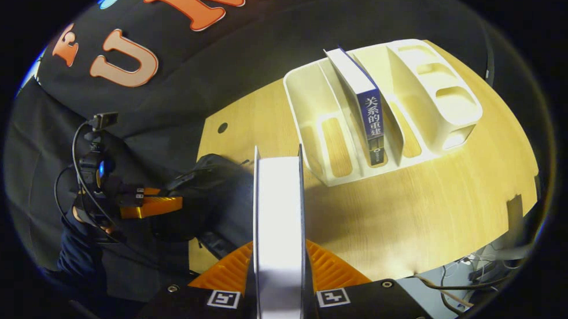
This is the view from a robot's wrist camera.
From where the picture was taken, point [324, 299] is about 5.7cm away.
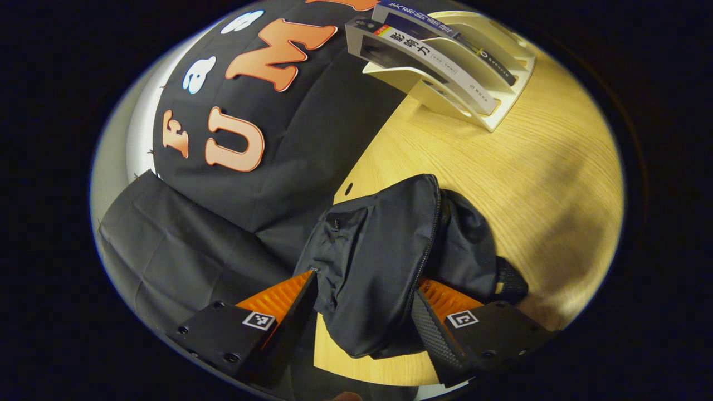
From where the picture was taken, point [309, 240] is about 45.6cm away.
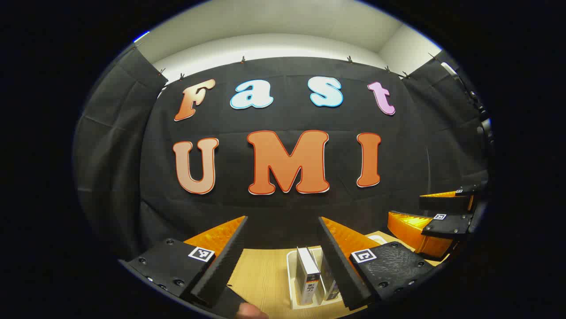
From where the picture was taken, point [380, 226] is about 65.6cm away.
